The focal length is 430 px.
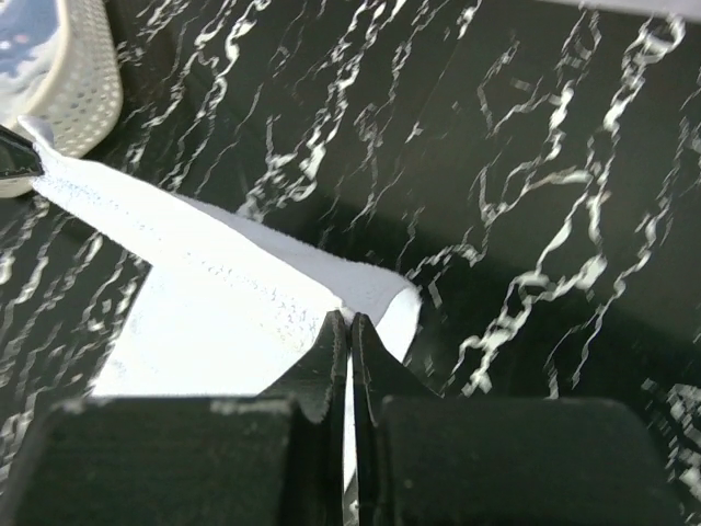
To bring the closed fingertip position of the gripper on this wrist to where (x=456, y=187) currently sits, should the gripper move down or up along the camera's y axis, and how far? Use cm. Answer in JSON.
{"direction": "up", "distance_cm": 7.6}

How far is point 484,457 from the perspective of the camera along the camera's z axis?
0.102 feet

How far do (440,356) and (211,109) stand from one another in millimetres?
312

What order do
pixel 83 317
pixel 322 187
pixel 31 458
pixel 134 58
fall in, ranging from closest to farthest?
pixel 31 458, pixel 322 187, pixel 83 317, pixel 134 58

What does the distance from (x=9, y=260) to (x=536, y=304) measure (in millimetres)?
521

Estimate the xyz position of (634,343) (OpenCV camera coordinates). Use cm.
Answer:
(16.3, 4.4, 24.7)

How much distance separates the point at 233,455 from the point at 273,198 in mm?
340

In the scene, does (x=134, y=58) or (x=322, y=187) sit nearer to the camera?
(x=322, y=187)

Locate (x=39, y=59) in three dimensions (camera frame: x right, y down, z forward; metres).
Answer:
(-0.352, -0.232, 0.474)

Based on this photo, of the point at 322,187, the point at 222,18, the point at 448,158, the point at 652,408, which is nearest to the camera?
the point at 652,408

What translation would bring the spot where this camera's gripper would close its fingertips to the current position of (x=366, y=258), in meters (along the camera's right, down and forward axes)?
(0.010, -0.026, 0.168)

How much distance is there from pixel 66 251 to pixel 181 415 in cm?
48.3

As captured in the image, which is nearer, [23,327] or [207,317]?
[207,317]

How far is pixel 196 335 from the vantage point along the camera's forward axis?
350mm

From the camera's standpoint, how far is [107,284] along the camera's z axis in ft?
1.306

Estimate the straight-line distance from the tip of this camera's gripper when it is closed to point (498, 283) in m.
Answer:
0.164

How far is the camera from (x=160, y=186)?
406mm

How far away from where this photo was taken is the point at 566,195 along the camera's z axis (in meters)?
0.280

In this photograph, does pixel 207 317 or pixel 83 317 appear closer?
pixel 207 317

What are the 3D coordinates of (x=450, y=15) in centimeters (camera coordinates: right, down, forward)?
(7.8, -20.4, 34.4)

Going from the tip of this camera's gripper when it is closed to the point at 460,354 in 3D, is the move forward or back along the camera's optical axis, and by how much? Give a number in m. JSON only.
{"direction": "forward", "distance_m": 0.129}

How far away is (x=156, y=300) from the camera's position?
373 millimetres

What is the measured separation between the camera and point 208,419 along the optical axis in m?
0.033

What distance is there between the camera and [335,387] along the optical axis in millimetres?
85

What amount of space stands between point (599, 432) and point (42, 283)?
51.9 cm

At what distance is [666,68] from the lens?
0.914 feet
